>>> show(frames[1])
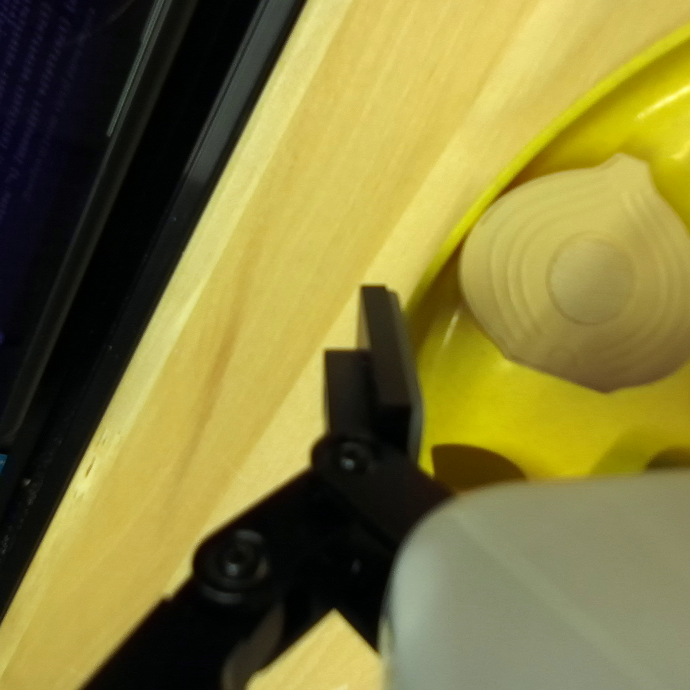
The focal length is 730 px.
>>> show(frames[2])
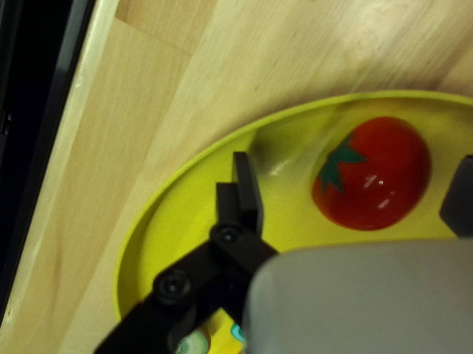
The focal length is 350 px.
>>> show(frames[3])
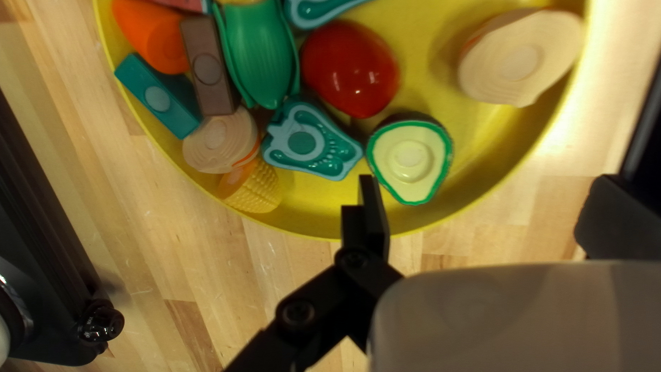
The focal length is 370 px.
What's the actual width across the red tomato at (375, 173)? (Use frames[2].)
about 5.4 cm
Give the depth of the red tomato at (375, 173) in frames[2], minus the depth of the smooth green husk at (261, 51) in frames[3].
-3.7 cm
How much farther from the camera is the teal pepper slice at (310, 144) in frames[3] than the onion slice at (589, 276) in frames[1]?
5.0 cm
